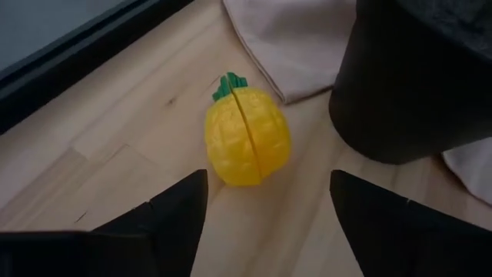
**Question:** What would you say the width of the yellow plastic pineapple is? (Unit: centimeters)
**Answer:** 5 centimeters.

